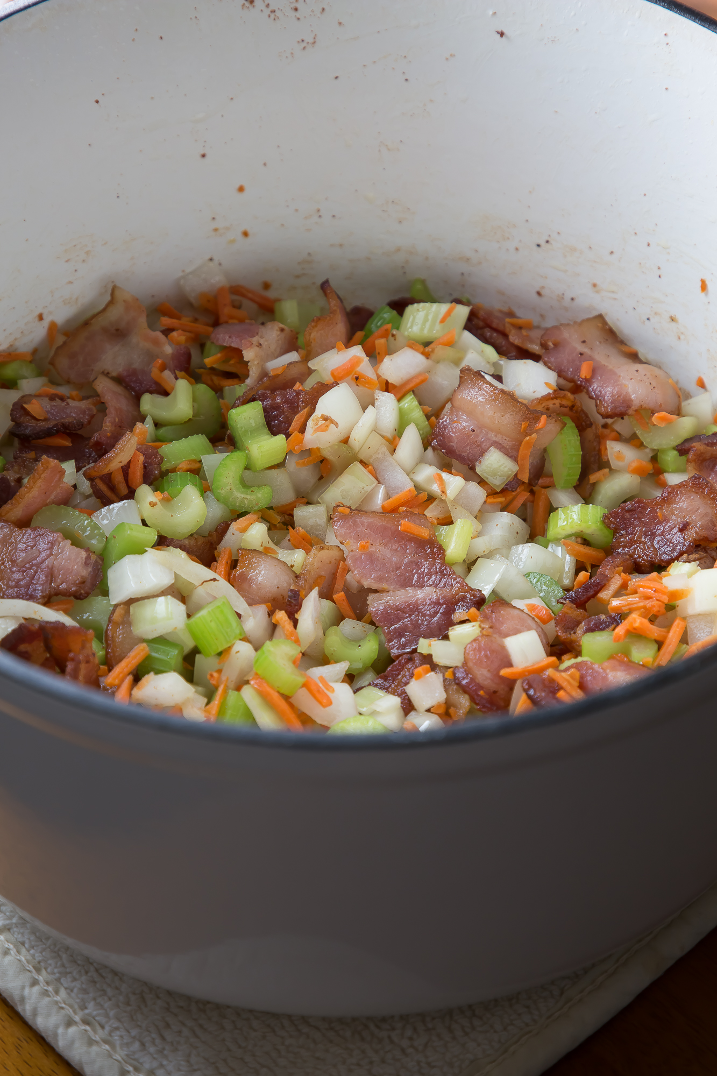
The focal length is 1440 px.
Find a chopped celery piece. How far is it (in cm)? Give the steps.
Location: (71, 526)
Edge pixels: (36, 512), (105, 541)
Span in the image = √((105 − 36)² + (541 − 512)²) = 75 px
Real span ≈ 2.2 cm
Distance from the camera = focal length × real span / span in the image = 1440 × 2.2 / 75 = 42.2 cm
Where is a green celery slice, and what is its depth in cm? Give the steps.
Location: (565, 455)
Edge pixels: (564, 488), (567, 418)
Span in the image = √((567 − 564)² + (488 − 418)²) = 70 px
Real span ≈ 2.2 cm
Distance from the camera = focal length × real span / span in the image = 1440 × 2.2 / 70 = 45.3 cm
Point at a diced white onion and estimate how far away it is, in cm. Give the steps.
Location: (138, 577)
Edge pixels: (108, 584), (172, 568)
Span in the image = √((172 − 108)² + (584 − 568)²) = 66 px
Real span ≈ 1.8 cm
Distance from the camera = focal length × real span / span in the image = 1440 × 1.8 / 66 = 39.3 cm
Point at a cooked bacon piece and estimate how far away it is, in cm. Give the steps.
Location: (393, 552)
Edge pixels: (332, 522), (478, 592)
Span in the image = √((478 − 332)² + (592 − 522)²) = 162 px
Real span ≈ 4.6 cm
Distance from the camera = focal length × real span / span in the image = 1440 × 4.6 / 162 = 40.9 cm
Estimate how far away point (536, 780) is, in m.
0.287
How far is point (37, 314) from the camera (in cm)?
45.8
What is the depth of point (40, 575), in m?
0.398
